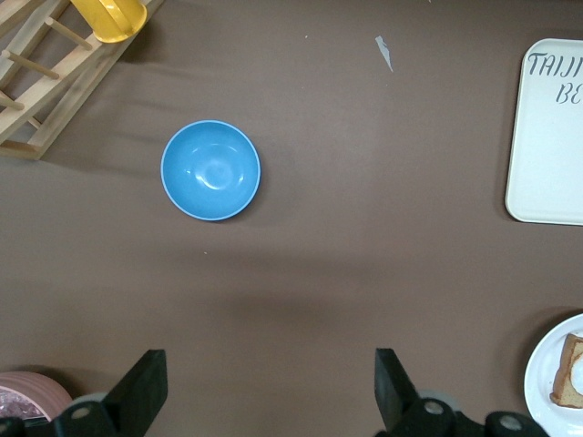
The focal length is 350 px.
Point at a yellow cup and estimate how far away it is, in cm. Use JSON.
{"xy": [114, 20], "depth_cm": 40.9}
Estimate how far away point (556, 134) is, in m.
0.52
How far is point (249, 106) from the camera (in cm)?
51.5
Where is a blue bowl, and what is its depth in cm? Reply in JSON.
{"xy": [209, 167], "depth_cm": 51.0}
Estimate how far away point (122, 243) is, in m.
0.54
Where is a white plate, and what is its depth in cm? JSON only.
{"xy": [545, 173], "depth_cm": 52.6}
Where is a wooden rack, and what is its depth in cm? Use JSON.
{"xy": [79, 72], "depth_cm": 45.8}
